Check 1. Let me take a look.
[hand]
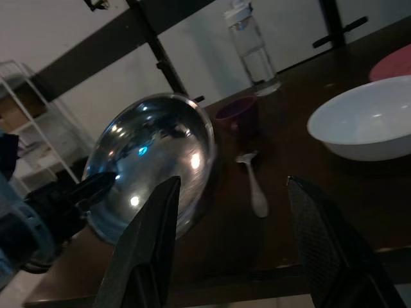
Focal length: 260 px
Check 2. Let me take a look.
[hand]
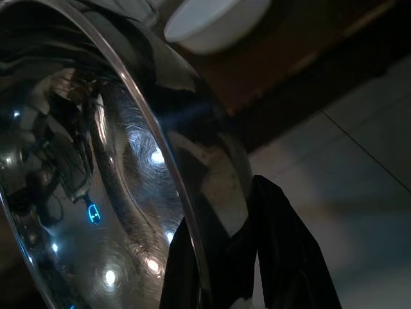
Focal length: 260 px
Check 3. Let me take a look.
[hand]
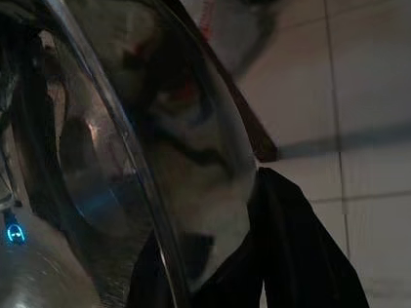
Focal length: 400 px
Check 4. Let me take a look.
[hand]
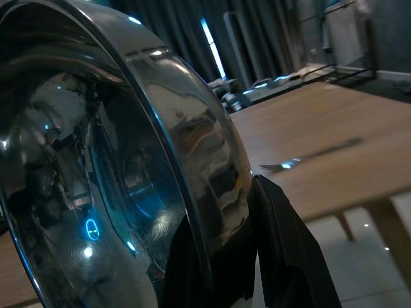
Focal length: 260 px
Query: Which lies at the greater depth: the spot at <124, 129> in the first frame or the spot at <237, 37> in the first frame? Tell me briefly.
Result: Farther: the spot at <237, 37> in the first frame
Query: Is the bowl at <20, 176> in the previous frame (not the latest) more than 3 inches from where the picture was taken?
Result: Yes.
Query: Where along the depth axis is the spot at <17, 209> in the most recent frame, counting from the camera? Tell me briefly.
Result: Depth: 6.8 inches.
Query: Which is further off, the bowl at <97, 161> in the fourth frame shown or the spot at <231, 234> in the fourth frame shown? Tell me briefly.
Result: That would be the bowl at <97, 161> in the fourth frame shown.
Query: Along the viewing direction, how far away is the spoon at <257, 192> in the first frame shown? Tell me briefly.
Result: The spoon at <257, 192> in the first frame shown sits about 13.4 inches away.
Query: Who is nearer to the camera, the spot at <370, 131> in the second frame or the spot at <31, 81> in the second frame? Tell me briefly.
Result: It's the spot at <31, 81> in the second frame.
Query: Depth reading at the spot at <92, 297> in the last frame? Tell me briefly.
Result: 6.3 inches from the camera.
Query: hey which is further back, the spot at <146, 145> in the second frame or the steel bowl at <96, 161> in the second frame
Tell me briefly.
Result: The steel bowl at <96, 161> in the second frame is the more distant one.
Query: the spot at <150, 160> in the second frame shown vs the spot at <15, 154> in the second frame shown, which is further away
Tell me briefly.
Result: The more distant is the spot at <15, 154> in the second frame shown.
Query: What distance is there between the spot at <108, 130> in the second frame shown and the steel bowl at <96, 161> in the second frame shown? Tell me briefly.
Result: Looks like 1.0 inches.
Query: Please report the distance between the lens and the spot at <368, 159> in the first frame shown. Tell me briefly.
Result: That's 11.0 inches.
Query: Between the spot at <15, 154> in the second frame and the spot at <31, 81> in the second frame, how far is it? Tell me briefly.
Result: Best guess: 2.2 inches.
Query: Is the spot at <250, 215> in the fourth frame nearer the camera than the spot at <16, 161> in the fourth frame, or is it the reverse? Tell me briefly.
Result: That's the spot at <250, 215> in the fourth frame.
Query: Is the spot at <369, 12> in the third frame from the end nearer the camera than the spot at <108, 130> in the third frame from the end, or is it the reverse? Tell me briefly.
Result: That's the spot at <108, 130> in the third frame from the end.
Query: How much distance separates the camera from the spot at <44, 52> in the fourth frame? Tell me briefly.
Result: Maybe 4.9 inches.
